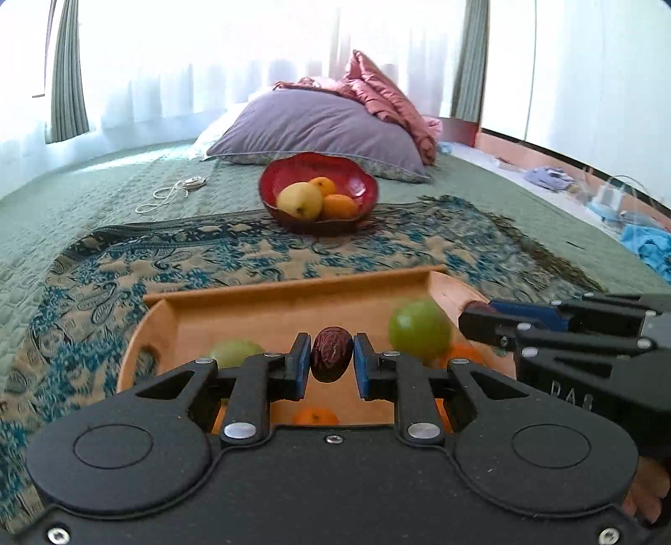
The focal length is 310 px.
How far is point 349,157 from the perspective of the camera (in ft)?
2.80

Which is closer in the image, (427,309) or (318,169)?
(427,309)

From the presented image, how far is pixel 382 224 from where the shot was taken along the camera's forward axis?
22.07 inches

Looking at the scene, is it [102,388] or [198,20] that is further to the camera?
[198,20]

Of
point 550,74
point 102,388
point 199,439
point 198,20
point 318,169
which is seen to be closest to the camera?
point 199,439

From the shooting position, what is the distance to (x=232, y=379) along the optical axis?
0.293 ft

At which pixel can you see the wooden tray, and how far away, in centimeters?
[302, 293], 35.0 centimeters

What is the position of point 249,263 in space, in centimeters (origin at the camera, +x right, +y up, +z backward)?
(-11.4, 0.0, -41.7)

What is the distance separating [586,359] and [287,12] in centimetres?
168.6

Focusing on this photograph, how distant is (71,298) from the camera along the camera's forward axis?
12.36 inches

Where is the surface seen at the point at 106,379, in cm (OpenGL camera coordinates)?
(-21.4, -11.0, -22.3)

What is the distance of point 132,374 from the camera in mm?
205

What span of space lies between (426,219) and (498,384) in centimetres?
53.9

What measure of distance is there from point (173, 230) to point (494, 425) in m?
0.53

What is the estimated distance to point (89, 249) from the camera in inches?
16.12

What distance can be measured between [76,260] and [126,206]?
266mm

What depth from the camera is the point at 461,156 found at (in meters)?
1.29

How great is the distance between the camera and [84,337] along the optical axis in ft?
0.86
